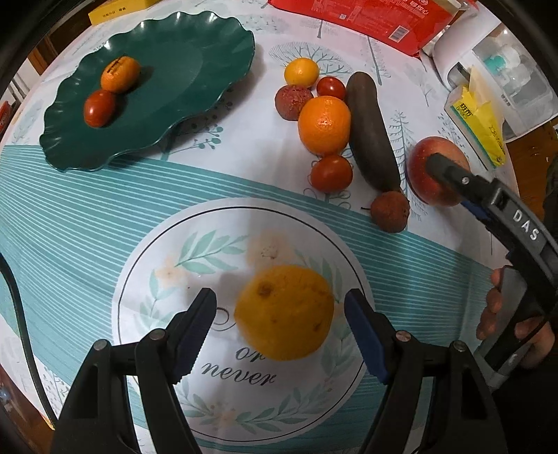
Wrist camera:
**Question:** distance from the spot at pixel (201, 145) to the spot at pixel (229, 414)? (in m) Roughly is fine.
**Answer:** roughly 0.21 m

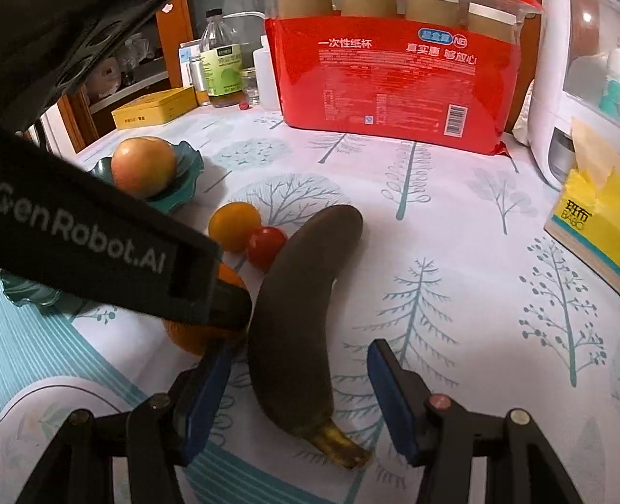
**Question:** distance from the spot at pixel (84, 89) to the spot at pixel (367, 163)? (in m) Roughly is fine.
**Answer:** roughly 1.39 m

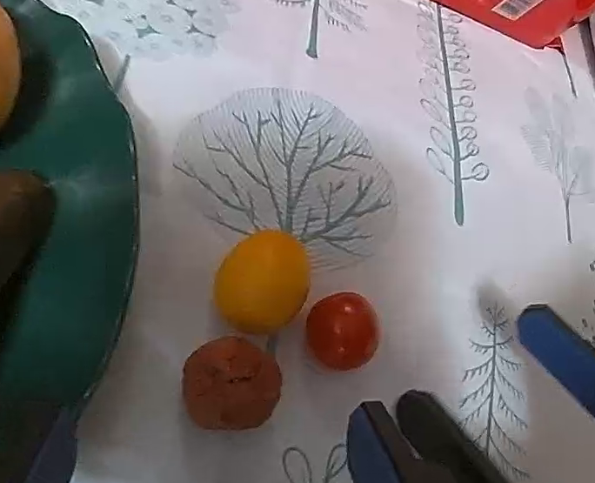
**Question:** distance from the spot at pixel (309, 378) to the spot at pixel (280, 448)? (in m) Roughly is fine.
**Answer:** roughly 0.03 m

